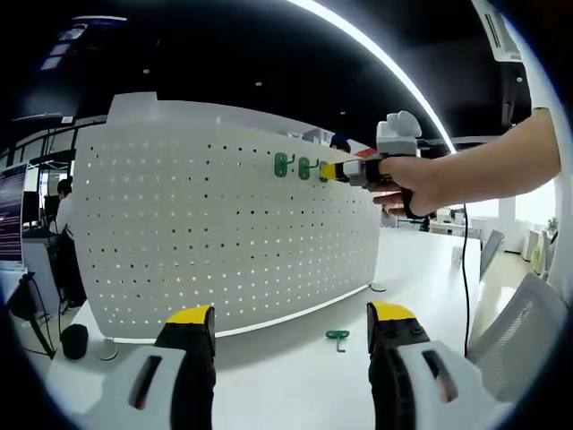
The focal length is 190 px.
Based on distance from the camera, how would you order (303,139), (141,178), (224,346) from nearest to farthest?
(141,178), (224,346), (303,139)

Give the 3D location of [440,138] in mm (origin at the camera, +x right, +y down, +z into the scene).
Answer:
(3809, -2027, 3312)

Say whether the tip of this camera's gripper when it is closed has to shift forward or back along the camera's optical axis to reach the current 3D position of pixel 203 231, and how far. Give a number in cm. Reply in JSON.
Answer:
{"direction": "forward", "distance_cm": 14.4}

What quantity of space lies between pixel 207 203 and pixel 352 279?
0.408 meters

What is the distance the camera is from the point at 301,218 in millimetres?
363

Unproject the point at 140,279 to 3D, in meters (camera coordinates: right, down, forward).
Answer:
(-0.230, 0.093, 0.214)

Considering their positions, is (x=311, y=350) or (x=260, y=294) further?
(x=260, y=294)

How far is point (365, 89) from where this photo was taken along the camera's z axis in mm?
2256

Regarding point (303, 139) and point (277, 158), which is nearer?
point (277, 158)

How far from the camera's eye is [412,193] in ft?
0.748

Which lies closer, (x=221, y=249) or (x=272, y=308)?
(x=221, y=249)

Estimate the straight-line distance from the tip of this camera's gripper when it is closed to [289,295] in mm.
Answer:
265

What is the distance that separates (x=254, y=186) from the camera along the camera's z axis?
0.306 m

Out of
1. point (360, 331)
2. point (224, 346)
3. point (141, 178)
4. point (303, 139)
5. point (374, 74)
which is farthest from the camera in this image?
point (303, 139)

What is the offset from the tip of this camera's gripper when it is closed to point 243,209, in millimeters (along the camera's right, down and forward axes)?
(-72, -66, 175)

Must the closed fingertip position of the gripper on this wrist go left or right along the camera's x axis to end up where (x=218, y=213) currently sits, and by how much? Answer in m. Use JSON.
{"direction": "left", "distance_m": 0.107}

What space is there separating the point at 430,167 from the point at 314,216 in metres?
0.240

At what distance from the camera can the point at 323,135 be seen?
2951 millimetres

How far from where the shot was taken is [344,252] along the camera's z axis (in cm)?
44.3

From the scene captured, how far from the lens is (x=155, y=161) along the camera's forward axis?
0.217 metres

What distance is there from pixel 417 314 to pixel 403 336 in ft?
1.344

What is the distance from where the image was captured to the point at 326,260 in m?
0.412

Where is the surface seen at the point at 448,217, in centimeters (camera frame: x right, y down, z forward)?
(309.3, -3.0, 269.3)

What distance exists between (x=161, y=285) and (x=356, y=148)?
457.2cm

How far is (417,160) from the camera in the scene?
0.660 feet

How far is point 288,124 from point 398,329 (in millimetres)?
3541

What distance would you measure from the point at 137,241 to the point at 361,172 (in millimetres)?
359
